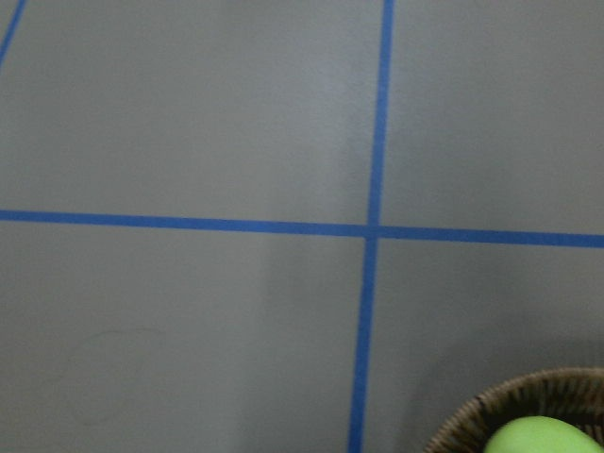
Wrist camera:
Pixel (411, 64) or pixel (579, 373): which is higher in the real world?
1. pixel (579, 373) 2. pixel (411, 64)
1.
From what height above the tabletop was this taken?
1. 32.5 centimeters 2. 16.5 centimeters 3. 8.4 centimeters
1.
